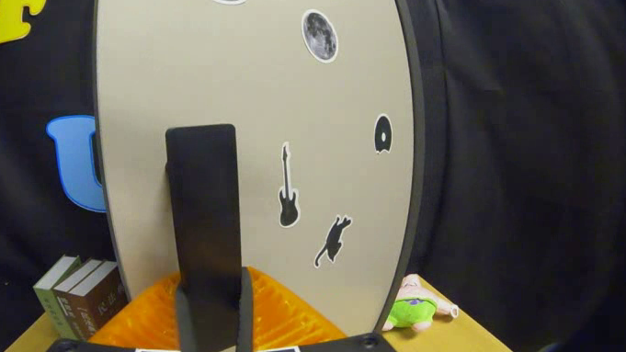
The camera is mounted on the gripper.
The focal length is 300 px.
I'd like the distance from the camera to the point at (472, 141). Approx. 0.887 m
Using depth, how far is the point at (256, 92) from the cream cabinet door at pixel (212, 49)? Approx. 0.036 m
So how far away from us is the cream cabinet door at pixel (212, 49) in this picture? Approx. 0.134 m
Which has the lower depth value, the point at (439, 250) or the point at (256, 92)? The point at (256, 92)
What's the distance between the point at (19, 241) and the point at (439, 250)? Approx. 1.248 m
